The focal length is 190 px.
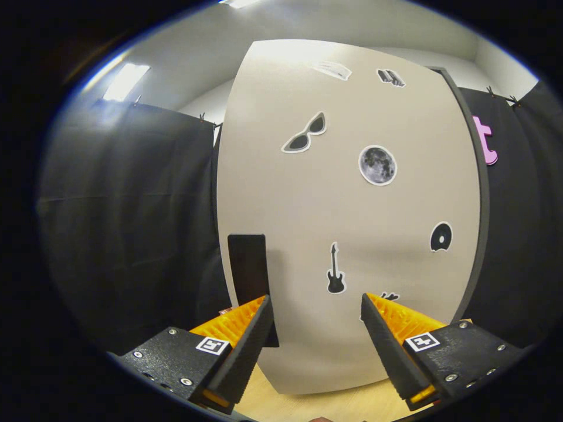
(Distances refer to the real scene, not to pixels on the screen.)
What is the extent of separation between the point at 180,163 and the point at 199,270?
67.7cm

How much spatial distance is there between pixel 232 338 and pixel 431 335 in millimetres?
110

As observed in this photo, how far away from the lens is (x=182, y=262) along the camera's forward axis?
2.912ft

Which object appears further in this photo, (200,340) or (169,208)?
(169,208)

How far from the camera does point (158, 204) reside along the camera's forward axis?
82.7 centimetres

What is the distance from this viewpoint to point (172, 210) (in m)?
0.90

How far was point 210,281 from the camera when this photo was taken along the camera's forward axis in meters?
0.98

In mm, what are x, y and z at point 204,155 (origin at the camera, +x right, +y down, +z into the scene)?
(-488, -391, 1090)

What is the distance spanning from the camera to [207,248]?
3.356 feet

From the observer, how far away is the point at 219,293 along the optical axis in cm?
99.5

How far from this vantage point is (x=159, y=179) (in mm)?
840

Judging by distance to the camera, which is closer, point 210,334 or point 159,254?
point 210,334

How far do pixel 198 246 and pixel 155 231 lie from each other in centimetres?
27.0

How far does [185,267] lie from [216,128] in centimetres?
101.9

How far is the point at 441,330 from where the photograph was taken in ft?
0.17

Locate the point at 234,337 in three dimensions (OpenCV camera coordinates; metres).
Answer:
(-0.032, 0.084, 0.088)

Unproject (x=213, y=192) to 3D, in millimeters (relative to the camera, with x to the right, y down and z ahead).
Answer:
(-422, -130, 1124)

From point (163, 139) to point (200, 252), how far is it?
74.3 cm

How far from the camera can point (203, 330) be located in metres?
0.09

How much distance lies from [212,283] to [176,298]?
0.815ft
